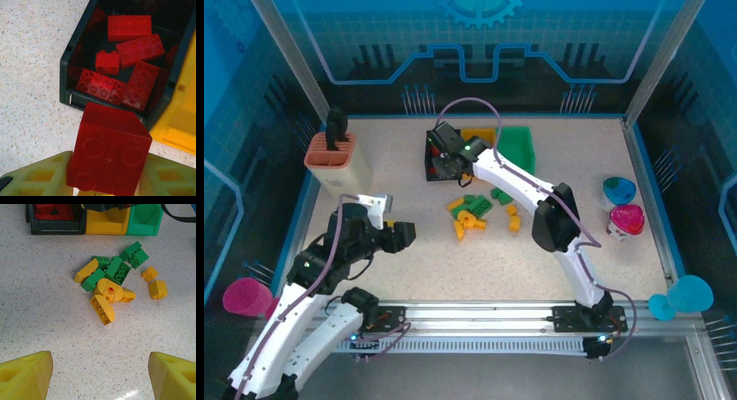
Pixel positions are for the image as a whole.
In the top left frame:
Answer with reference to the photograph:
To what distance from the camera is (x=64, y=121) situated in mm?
239

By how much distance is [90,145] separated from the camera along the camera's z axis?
6.8 cm

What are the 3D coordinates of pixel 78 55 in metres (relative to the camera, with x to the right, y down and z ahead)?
(-0.023, -0.050, 0.191)

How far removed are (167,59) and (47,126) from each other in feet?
0.625

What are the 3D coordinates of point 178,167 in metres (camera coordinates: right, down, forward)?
(0.035, 0.030, 0.068)

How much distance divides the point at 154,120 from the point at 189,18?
0.387ft

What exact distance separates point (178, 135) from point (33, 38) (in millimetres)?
258

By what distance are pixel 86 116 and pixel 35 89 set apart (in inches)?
7.78

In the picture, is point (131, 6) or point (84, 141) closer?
point (84, 141)

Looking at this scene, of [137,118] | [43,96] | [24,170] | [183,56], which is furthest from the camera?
[43,96]

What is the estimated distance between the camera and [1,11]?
28.0 cm

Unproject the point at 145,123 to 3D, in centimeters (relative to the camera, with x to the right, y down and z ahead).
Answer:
(5.4, 3.0, 18.4)

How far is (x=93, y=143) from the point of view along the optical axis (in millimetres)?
68

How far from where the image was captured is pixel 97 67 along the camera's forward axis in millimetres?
218

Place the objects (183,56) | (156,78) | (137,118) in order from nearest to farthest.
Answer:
(137,118) → (183,56) → (156,78)

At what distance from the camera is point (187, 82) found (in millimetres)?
156

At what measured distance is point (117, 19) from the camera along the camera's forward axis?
235 millimetres

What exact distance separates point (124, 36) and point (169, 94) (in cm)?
12.2

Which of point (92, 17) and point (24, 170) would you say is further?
point (92, 17)

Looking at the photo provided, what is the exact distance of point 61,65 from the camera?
174mm

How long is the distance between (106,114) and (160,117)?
108 millimetres

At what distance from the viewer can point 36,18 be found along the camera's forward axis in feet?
0.894
